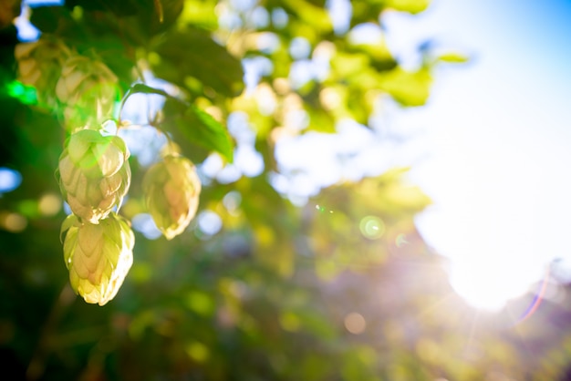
Input: the green leaf located at (197, 63) or the surface at (87, 142) nearer to camera
Output: surface at (87, 142)
Input: The green hop cone located at (94, 174) or the surface at (5, 109), farther from camera?
Output: surface at (5, 109)
Input: How far is the surface at (114, 46) from where the picture was taken (metres)? Just the number.
Output: 0.288
